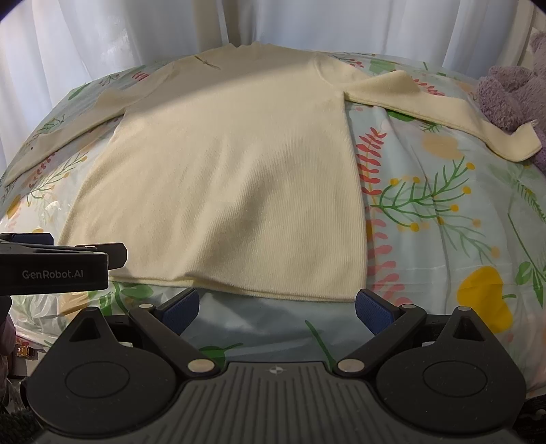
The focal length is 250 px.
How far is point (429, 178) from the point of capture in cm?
27.4

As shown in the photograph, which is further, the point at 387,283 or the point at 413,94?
the point at 413,94

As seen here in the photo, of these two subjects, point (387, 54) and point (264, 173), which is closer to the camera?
point (264, 173)

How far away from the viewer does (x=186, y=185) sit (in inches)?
10.93

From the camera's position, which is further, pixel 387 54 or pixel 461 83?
pixel 387 54

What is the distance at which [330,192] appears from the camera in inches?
10.32

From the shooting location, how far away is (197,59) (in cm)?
46.3

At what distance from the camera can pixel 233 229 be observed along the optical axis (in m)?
0.237

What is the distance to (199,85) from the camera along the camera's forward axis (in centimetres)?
40.3

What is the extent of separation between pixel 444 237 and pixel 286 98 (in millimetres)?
296

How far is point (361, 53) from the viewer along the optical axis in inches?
20.31

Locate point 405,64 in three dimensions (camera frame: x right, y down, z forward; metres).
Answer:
(0.327, -0.420, 0.479)

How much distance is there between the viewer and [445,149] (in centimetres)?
29.3

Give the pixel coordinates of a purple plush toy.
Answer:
(512, 95)

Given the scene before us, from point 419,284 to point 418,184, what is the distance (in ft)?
0.392

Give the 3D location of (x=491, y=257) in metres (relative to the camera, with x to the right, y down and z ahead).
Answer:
(0.234, 0.029, 0.202)

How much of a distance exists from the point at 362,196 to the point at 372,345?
216 millimetres

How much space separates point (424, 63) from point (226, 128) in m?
0.564
